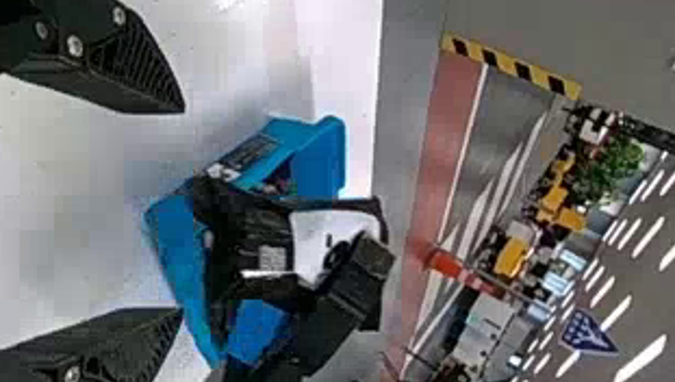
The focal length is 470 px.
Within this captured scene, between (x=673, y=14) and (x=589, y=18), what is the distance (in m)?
0.323

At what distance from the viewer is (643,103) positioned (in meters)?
2.195

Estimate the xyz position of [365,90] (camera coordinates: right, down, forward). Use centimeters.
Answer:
(3.9, -14.0, 65.8)

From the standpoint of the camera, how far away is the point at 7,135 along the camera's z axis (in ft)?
1.001

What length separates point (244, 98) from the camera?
47.2 centimetres

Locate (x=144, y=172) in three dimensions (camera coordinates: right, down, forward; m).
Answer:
(-0.167, -0.016, 0.408)

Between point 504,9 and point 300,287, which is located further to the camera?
point 504,9

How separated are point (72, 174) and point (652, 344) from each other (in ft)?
21.093

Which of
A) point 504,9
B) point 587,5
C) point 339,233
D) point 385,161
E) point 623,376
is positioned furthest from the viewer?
point 623,376

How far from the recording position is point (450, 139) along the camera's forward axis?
3.733 meters

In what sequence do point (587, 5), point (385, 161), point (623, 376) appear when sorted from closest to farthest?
point (587, 5)
point (385, 161)
point (623, 376)

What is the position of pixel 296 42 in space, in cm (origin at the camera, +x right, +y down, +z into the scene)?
(-4.3, -15.5, 49.6)

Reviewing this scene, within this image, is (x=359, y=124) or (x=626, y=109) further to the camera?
(x=626, y=109)

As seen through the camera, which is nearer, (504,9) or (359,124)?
(359,124)

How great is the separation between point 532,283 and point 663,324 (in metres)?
3.615

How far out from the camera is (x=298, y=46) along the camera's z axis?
504 millimetres

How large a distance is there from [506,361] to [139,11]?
859.7 centimetres

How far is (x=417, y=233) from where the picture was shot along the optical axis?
426.1 centimetres

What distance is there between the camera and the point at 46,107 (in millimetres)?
318

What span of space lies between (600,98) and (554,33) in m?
0.394

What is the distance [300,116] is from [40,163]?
0.293 meters

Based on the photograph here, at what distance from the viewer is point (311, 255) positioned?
27.6 centimetres

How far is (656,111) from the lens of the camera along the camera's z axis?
2.179 m
